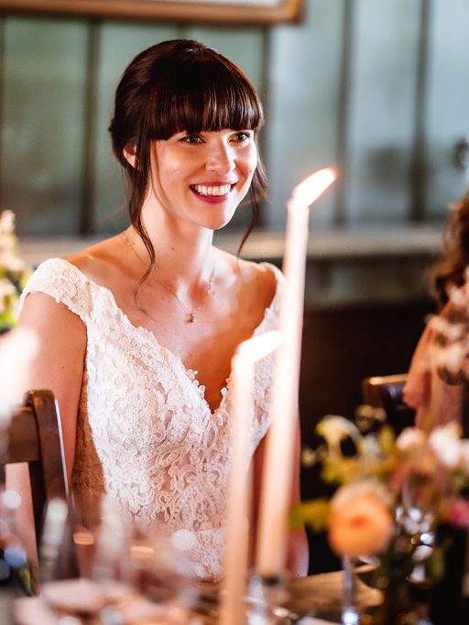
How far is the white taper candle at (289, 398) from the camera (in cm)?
140.6
